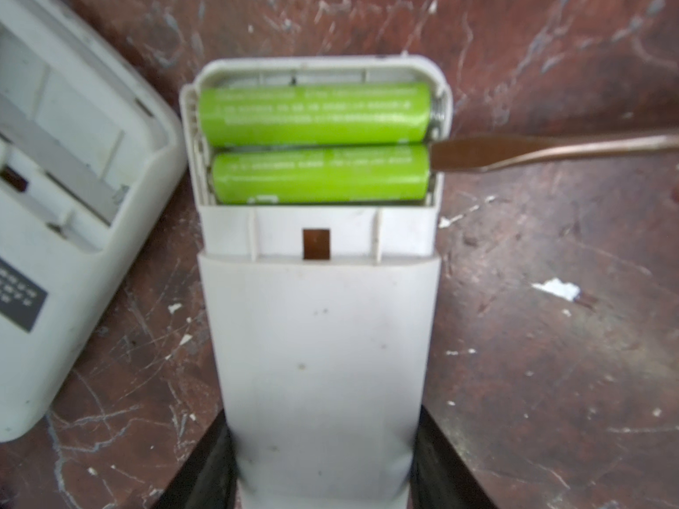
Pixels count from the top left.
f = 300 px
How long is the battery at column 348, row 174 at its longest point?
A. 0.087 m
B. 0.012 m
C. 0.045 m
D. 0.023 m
C
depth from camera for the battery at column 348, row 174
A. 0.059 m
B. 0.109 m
A
